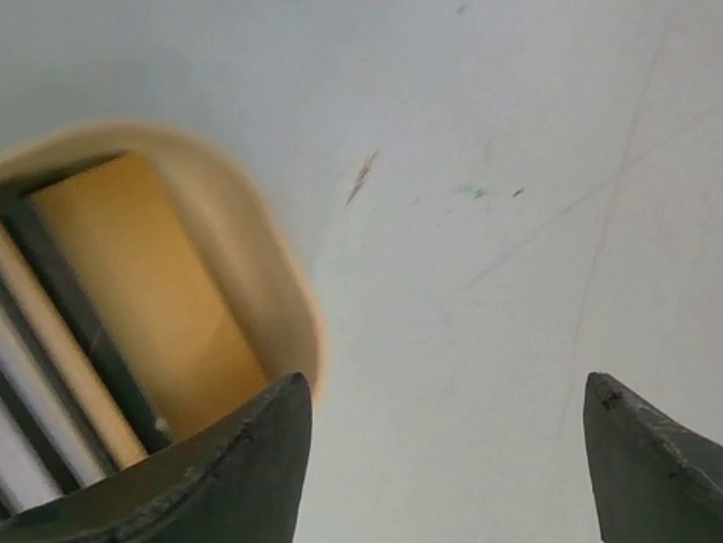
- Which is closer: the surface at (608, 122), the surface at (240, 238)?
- the surface at (240, 238)
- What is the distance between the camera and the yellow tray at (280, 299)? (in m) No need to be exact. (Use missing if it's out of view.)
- 0.23 meters
